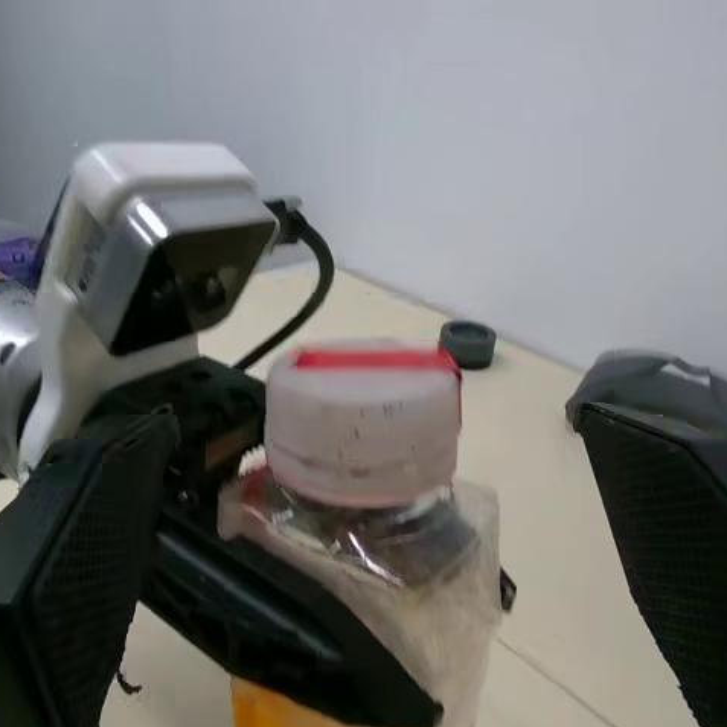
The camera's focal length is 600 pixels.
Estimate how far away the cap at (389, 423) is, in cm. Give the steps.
True size ≈ 3.5 cm
Endpoints: (266, 419), (461, 426)
Size in pixels = √((461 − 266)² + (426 − 419)²) = 195 px
Depth = focal length × true size / size in pixels = 600 × 3.5 / 195 = 10.8 cm
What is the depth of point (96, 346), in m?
0.143
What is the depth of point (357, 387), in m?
0.102
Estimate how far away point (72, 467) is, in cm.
7.3
